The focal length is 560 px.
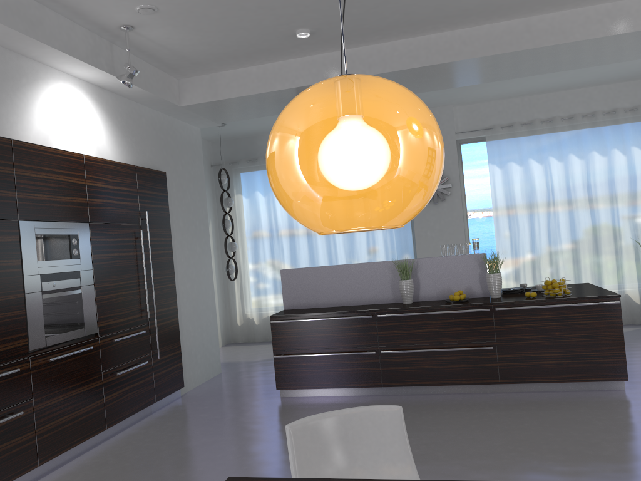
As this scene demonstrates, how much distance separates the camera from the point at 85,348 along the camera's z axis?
4.57 m

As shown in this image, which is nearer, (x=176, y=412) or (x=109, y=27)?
(x=109, y=27)

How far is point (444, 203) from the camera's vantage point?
8.53m

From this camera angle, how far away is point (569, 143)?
8.19m

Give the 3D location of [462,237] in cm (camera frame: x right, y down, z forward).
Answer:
(216, -4, 847)

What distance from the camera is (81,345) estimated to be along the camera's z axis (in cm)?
458

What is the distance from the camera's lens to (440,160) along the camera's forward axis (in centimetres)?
104

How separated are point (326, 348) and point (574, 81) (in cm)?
527

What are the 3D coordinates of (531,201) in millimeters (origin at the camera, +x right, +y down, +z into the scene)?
(3150, -576, 8302)

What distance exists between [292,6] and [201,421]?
375 cm

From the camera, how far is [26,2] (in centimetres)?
400

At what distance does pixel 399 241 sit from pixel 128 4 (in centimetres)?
557

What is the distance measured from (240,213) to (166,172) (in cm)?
317

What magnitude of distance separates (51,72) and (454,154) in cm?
577

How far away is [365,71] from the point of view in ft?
18.5

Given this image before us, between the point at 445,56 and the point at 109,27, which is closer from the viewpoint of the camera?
the point at 109,27

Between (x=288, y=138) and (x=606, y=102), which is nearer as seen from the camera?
(x=288, y=138)

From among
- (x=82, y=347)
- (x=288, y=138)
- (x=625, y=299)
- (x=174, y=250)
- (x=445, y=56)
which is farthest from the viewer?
(x=625, y=299)

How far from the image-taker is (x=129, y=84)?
467 cm

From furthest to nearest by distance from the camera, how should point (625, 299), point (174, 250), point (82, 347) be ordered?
point (625, 299) > point (174, 250) > point (82, 347)

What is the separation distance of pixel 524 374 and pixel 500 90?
4409mm

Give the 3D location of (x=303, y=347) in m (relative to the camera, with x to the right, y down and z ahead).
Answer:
(-0.17, 1.08, 5.62)

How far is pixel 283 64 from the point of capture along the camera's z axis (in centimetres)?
585
